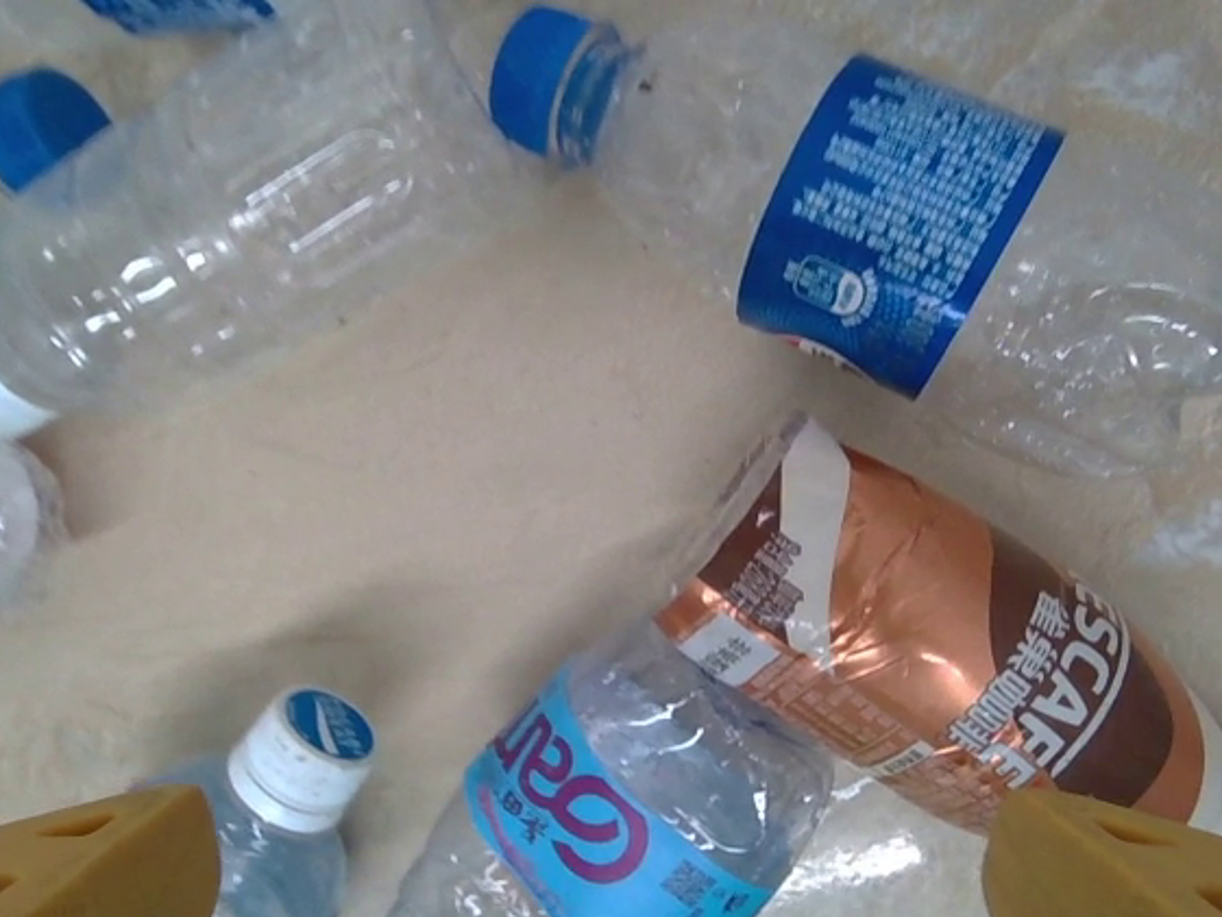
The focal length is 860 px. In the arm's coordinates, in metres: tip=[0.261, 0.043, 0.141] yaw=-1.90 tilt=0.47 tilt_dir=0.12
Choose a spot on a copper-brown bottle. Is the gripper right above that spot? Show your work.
Copper-brown bottle: pixel (948, 632)
Where the gripper would land: (692, 666)
Gap right in the picture ≈ 0.047 m
Gap up in the picture ≈ 0.011 m
Picture right, in the arm's axes = (cos(yaw), sin(yaw)) = (cos(-1.90), sin(-1.90)) = (-0.323, -0.946)
Picture up, in the arm's axes = (-sin(yaw), cos(yaw)) = (0.946, -0.323)
Move = gap right × picture right + gap up × picture up = 0.047 × (-0.323, -0.946) + 0.011 × (0.946, -0.323) = (-0.005, -0.048) m
New position = tip + move = (0.261, 0.043) + (-0.005, -0.048) = (0.256, -0.005) m
Length of the move = √((-0.005)² + (-0.048)²) = 0.048 m
Lined up (within 0.02 m)? 0.048 ≥ 0.02, so no
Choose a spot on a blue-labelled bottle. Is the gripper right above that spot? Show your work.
Blue-labelled bottle: pixel (894, 218)
Where the gripper would land: (692, 666)
Gap right in the picture ≈ 0.037 m
Gap up in the picture ≈ 0.083 m
Picture right, in the arm's axes = (cos(yaw), sin(yaw)) = (cos(-1.90), sin(-1.90)) = (-0.323, -0.946)
Picture up, in the arm's axes = (-sin(yaw), cos(yaw)) = (0.946, -0.323)
Move = gap right × picture right + gap up × picture up = 0.037 × (-0.323, -0.946) + 0.083 × (0.946, -0.323) = (0.067, -0.062) m
New position = tip + move = (0.261, 0.043) + (0.067, -0.062) = (0.328, -0.019) m
Length of the move = √(0.067² + (-0.062)²) = 0.091 m
Lined up (within 0.02 m)? 0.091 ≥ 0.02, so no
